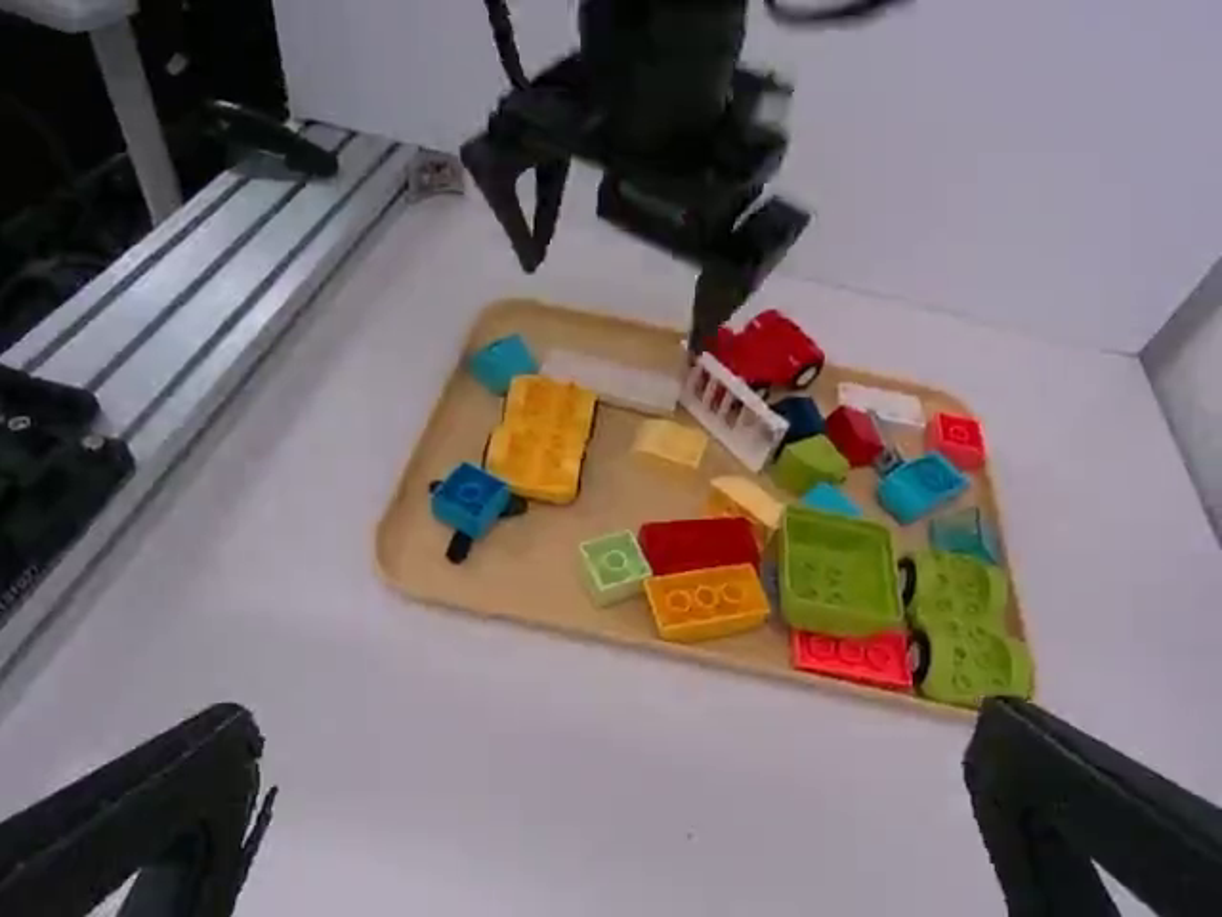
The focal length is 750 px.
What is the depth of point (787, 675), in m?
0.40
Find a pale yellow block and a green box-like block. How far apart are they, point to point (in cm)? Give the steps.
Pale yellow block: pixel (669, 440), depth ≈ 48.5 cm
Green box-like block: pixel (837, 562), depth ≈ 43.4 cm
Offset in the image plane ≈ 11.9 cm
Depth offset = 48.5 - 43.4 = 5.1 cm
Total distance = √(offset in the image plane² + depth offset²) = √(11.9² + 5.1²) = 12.9 cm
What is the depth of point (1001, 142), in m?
0.56
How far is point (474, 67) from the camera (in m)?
0.60
